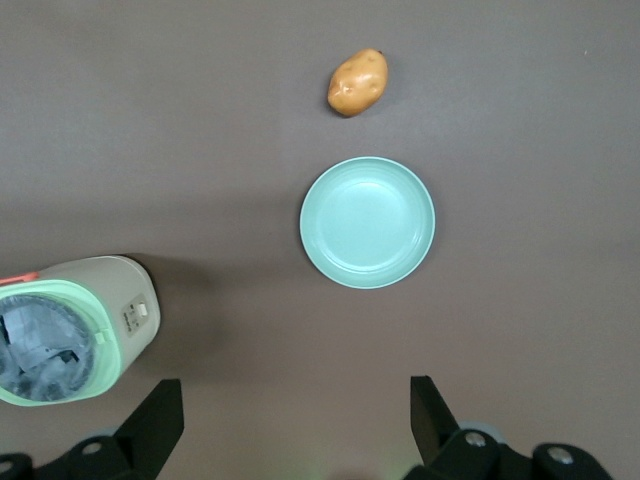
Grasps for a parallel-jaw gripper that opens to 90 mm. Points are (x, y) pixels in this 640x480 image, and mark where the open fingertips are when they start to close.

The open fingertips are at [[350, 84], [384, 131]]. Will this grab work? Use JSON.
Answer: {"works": false, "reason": "finger_hits_object"}

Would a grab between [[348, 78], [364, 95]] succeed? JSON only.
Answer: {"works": false, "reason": "too_narrow"}

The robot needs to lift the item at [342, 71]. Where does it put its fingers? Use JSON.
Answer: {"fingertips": [[340, 57], [375, 112]]}

